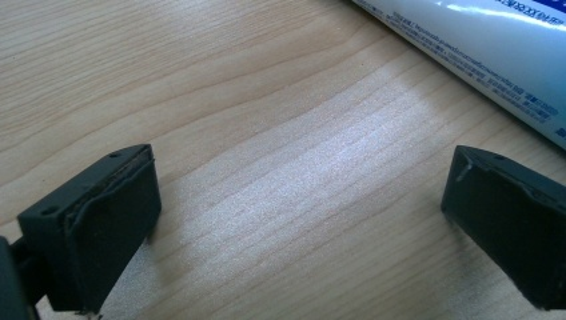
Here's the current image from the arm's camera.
distance from camera to the point at [393, 298]? Answer: Approximately 9.0 centimetres.
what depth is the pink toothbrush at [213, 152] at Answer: I can't find the pink toothbrush in this picture.
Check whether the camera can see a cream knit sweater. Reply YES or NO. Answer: NO.
distance the point at [244, 98] and the toothpaste tube at [481, 54] Answer: About 8.9 centimetres apart.
